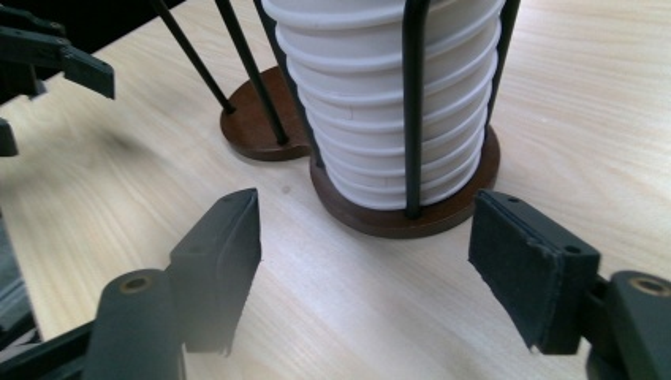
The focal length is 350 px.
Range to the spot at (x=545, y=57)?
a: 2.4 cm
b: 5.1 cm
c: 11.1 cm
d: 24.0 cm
d: 24.0 cm
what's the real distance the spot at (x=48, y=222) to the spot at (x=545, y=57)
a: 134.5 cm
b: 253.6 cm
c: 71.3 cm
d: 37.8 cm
d: 37.8 cm
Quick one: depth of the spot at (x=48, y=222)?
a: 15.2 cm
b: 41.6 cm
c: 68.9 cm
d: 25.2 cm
d: 25.2 cm
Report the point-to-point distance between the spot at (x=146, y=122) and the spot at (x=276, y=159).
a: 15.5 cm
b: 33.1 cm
a: 15.5 cm
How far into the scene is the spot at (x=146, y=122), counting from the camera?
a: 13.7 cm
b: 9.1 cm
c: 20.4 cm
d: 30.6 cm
d: 30.6 cm
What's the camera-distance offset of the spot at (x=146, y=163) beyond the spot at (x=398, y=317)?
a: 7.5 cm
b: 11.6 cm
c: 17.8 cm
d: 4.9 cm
b: 11.6 cm
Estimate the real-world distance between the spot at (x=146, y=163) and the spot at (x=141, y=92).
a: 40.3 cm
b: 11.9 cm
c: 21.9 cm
b: 11.9 cm
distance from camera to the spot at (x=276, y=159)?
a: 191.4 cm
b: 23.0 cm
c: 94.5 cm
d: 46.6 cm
b: 23.0 cm
